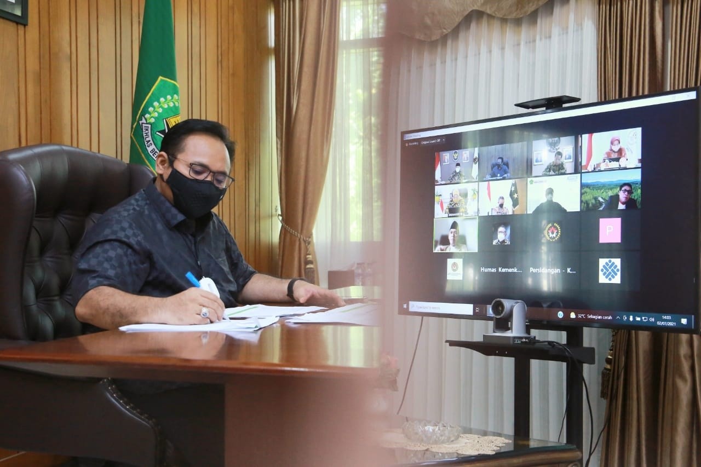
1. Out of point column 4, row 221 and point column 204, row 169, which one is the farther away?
Point column 204, row 169.
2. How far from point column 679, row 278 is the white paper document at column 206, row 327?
1.17 m.
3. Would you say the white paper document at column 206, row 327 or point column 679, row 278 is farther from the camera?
Point column 679, row 278.
